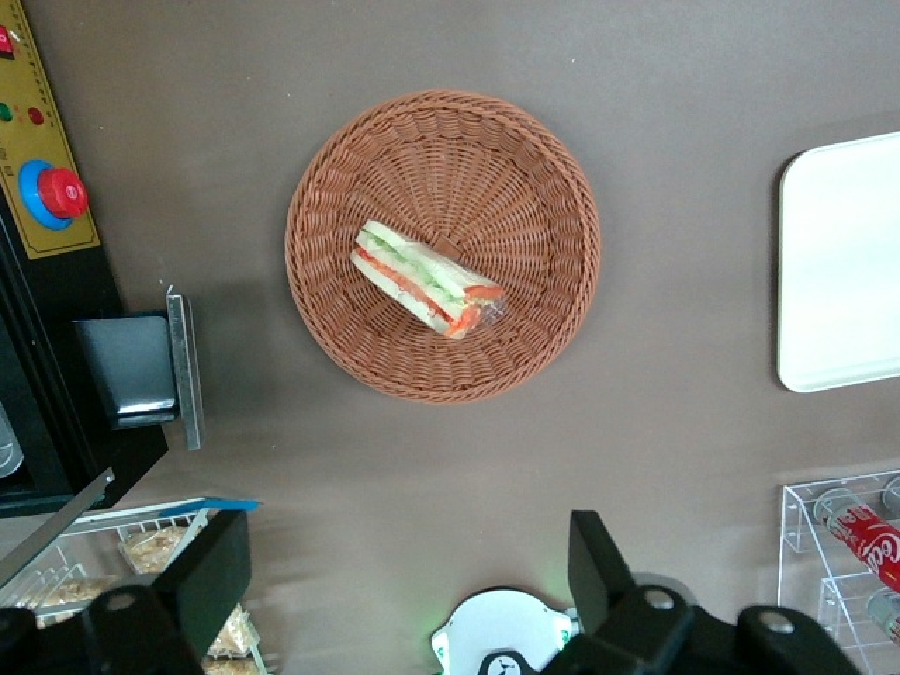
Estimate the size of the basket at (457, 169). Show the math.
True size ~ 29.0 cm
Edges: (286, 246), (599, 246)
Size in the image = 599 - 286 = 313 px
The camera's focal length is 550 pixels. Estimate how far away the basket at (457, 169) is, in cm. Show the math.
Depth = focal length * true size / size in the image = 550 * 29.0 / 313 = 51.0 cm
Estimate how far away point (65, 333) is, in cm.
47.7
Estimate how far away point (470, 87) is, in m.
0.510
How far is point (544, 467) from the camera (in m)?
0.653
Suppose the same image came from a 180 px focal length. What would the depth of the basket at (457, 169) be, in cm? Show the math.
Depth = focal length * true size / size in the image = 180 * 29.0 / 313 = 16.7 cm
